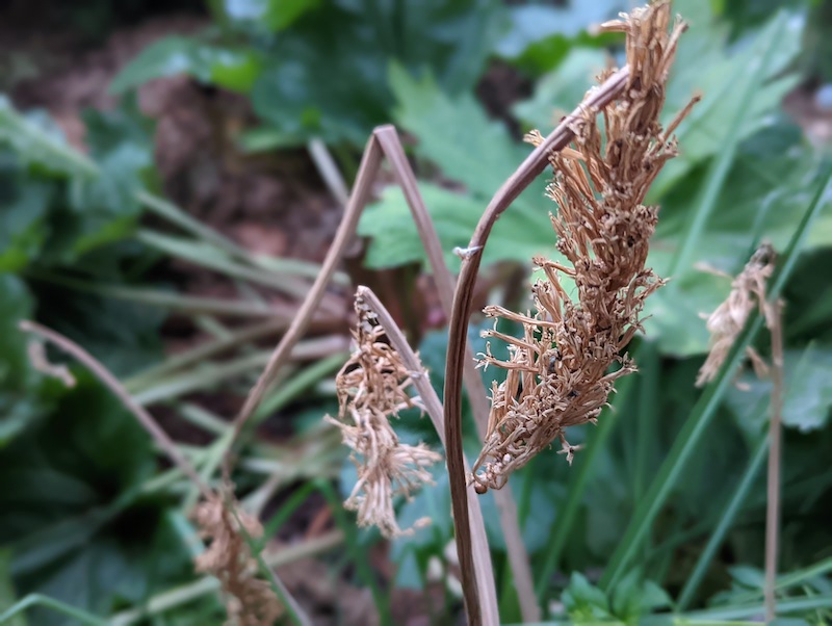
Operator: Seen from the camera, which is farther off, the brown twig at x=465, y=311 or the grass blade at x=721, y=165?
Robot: The grass blade
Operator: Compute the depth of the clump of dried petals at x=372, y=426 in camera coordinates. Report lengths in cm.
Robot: 21.6 centimetres
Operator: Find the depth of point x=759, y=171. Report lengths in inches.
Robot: 14.9 inches
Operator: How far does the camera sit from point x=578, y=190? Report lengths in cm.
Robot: 17.9 centimetres
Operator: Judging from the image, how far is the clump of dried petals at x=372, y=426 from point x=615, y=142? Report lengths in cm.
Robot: 8.7 centimetres
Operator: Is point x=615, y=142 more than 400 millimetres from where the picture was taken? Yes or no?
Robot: No
